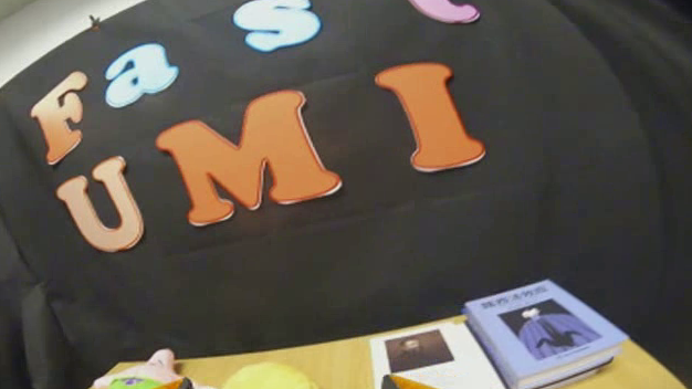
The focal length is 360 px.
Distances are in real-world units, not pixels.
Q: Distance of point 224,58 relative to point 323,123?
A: about 289 mm
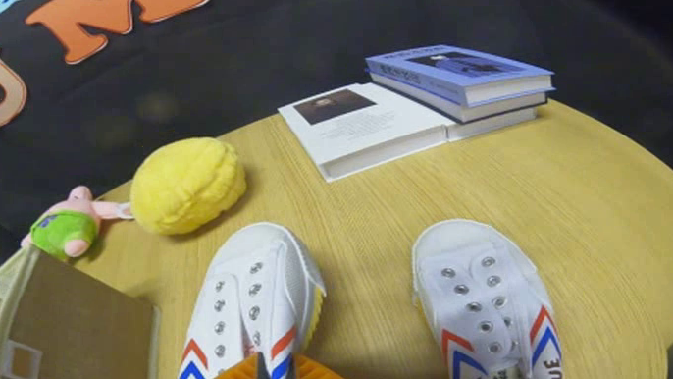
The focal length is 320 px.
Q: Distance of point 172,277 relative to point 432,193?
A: about 306 mm
